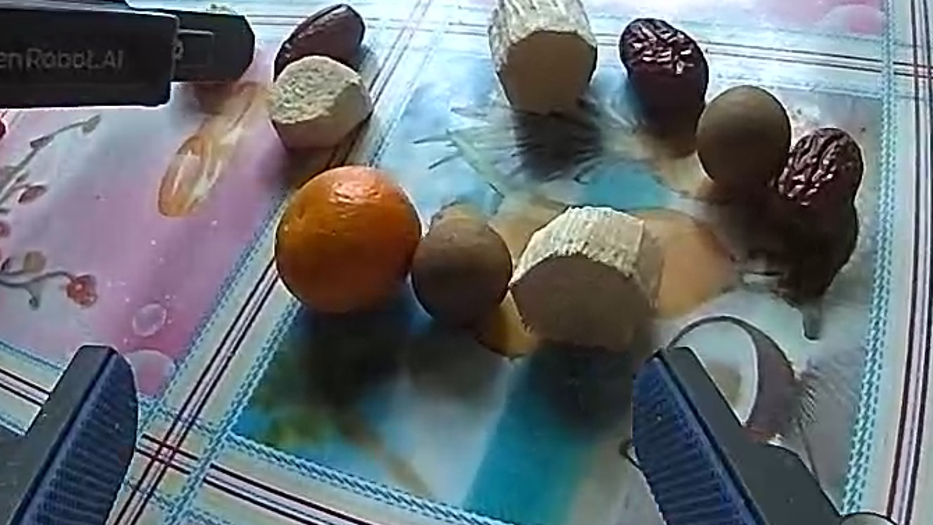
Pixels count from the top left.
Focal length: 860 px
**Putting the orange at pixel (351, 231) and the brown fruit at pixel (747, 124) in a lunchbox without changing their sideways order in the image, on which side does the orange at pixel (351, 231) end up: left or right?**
left

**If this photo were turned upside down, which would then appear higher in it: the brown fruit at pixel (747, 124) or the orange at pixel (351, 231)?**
the orange

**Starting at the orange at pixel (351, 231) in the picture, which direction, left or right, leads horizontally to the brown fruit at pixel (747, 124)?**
right

